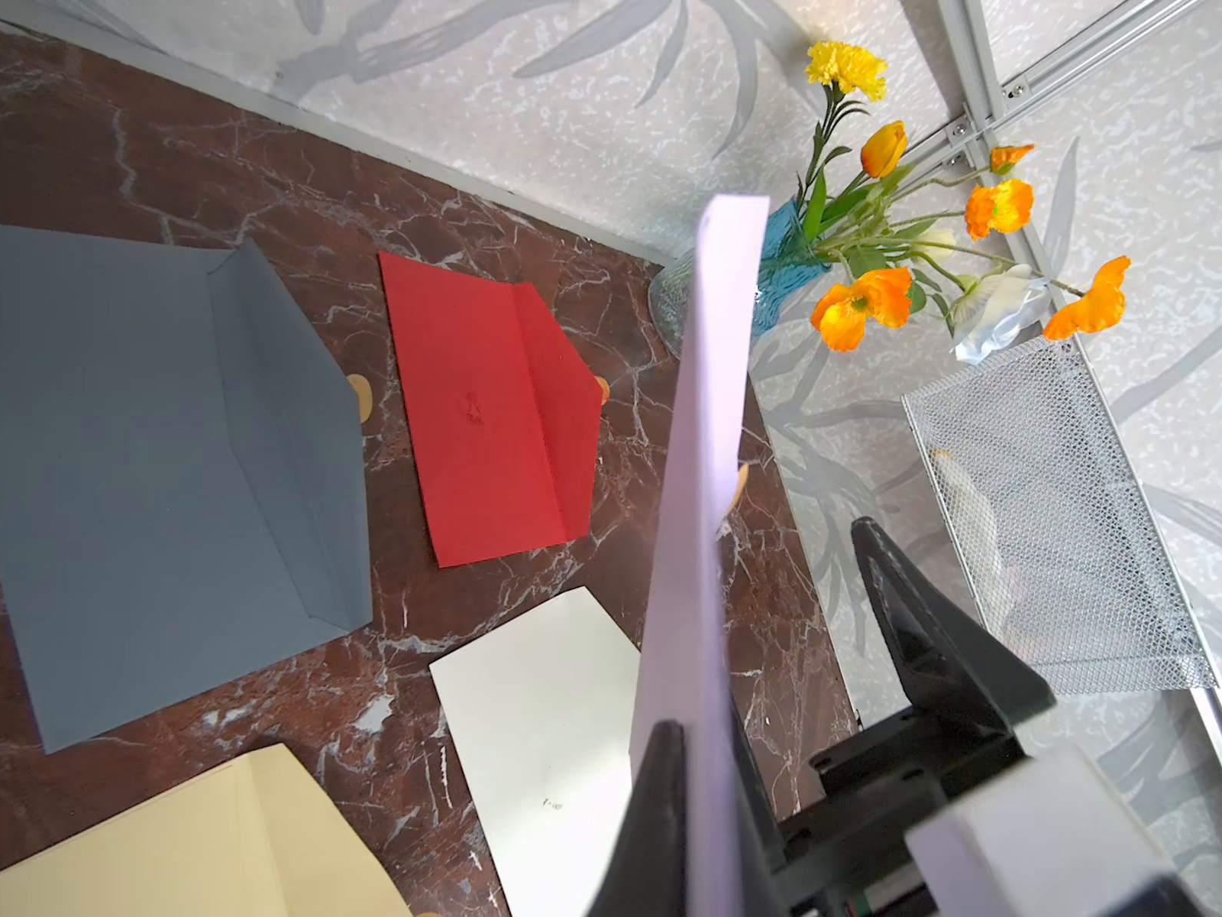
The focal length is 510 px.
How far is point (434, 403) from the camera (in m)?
0.373
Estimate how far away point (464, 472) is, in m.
0.373
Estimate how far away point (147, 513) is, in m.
0.243
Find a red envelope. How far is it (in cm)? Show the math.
Pixel: (491, 413)
Endpoints: (485, 279), (536, 549)
Span in pixels = √((536 − 485)² + (549 − 279)²) = 275 px
Actual span ≈ 22.0 cm
Depth = focal length × actual span ÷ span in pixels = 510 × 22.0 ÷ 275 = 40.8 cm
